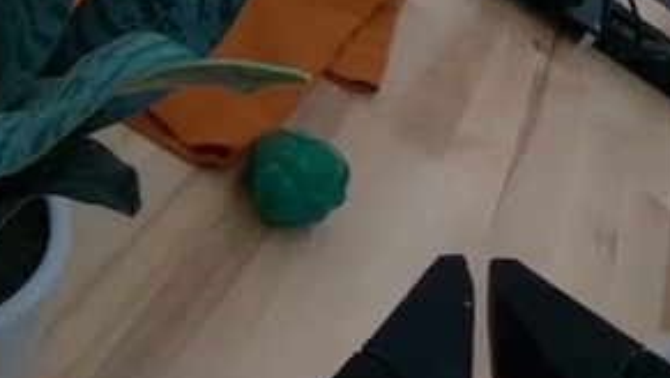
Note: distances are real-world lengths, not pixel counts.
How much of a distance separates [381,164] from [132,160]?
0.149m

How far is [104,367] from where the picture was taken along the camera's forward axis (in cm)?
32.0

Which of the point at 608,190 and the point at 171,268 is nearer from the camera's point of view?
the point at 171,268

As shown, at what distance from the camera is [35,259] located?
0.260 meters

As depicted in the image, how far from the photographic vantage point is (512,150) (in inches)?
20.62

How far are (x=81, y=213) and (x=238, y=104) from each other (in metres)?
0.112

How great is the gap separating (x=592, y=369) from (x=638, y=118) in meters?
0.616

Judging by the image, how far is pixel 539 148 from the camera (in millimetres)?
539

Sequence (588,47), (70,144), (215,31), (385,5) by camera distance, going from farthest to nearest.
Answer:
1. (588,47)
2. (385,5)
3. (215,31)
4. (70,144)

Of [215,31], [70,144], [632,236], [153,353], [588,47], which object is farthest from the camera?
[588,47]

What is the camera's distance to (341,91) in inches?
19.28

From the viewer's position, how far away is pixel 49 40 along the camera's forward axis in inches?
7.79

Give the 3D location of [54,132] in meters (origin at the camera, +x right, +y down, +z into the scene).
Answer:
(-0.047, -0.010, 0.131)

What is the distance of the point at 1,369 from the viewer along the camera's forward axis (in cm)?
27.1

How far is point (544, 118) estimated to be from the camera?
0.566m

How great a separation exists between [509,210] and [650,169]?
17.8 cm

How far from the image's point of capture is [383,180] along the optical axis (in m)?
0.453

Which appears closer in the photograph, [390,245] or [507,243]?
[390,245]

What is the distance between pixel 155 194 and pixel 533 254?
23.3 cm

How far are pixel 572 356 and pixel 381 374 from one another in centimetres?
1.9

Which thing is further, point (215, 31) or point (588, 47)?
point (588, 47)

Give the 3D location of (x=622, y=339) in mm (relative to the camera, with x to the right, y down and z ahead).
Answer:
(29, 15, 74)

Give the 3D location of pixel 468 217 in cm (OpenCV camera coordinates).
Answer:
(8.5, 1.8, 46.3)
